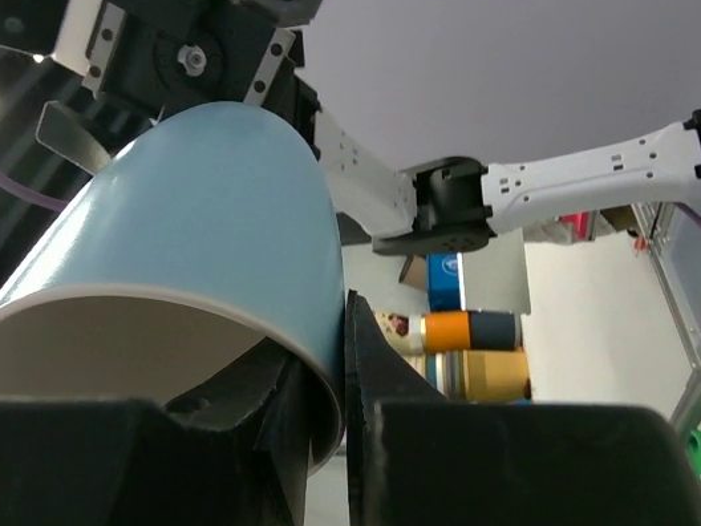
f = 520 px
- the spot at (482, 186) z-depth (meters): 0.53
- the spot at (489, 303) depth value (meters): 1.09
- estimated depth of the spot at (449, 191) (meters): 0.54
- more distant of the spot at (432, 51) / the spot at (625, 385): spot at (625, 385)
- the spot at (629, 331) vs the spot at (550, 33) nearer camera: spot at (550, 33)
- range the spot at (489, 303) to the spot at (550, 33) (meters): 0.56
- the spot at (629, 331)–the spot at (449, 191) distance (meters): 2.23
